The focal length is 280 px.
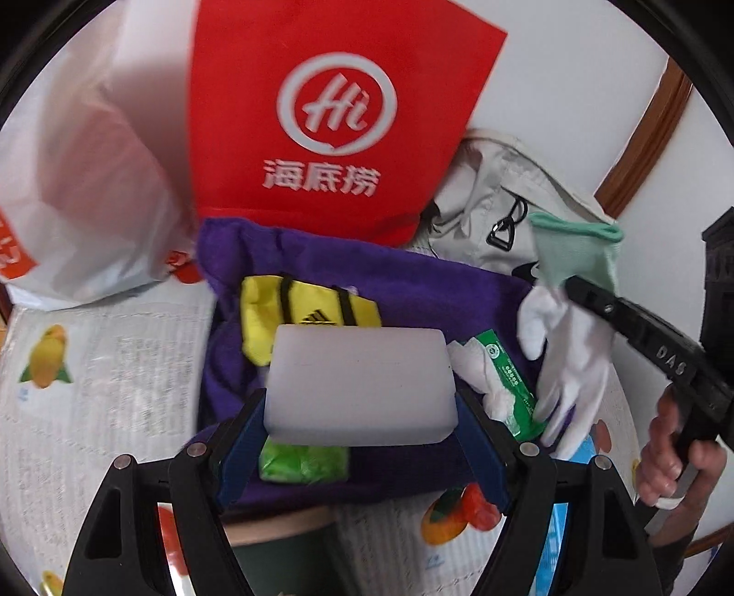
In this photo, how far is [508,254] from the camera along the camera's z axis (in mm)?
288

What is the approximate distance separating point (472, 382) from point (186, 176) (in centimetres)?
32.3

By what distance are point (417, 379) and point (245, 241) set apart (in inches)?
7.30

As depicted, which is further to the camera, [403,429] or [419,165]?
[419,165]

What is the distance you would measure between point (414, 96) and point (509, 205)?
0.164 meters

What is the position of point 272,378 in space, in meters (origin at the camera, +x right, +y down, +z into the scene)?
(-0.036, 0.024, 0.109)

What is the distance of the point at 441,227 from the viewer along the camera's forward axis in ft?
1.053

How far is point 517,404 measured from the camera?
9.29 inches

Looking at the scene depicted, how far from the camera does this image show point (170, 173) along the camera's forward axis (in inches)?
7.49

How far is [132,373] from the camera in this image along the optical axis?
0.165 meters

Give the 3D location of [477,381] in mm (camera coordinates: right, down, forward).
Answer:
(104, 57, 236)

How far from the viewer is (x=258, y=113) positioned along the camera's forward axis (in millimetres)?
153

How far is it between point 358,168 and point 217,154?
4.61 inches

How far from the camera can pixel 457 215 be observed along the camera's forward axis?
0.293 m

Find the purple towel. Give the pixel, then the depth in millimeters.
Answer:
(413,284), 286 millimeters

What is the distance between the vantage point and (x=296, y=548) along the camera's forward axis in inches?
3.89

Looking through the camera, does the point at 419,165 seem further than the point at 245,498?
Yes

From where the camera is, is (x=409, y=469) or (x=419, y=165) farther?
(x=419, y=165)
